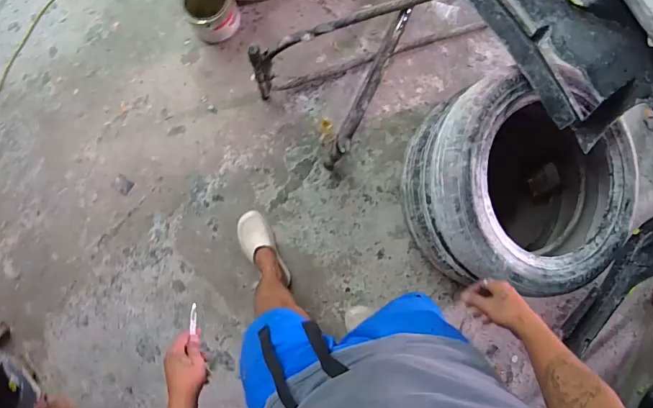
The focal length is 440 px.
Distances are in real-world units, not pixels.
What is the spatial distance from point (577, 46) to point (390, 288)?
93.9cm

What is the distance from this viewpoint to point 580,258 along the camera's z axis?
3.314 feet

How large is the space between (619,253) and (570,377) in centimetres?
77.0

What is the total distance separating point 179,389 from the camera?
57.6cm

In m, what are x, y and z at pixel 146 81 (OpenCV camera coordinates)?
(-0.607, -0.414, 1.372)

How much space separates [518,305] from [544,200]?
1.07 m

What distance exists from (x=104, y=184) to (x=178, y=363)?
969 mm

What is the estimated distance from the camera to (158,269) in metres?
1.38

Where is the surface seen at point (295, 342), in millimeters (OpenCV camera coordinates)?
(-46, 217, 670)

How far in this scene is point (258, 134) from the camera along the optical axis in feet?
4.70

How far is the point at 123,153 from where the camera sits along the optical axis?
137.5cm

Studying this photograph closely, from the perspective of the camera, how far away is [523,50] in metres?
0.95

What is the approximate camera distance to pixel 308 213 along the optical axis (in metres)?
1.42

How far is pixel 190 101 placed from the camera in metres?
1.38

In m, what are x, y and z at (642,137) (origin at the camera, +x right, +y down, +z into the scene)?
(1.377, -0.261, 1.540)

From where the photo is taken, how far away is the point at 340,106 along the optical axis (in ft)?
4.68
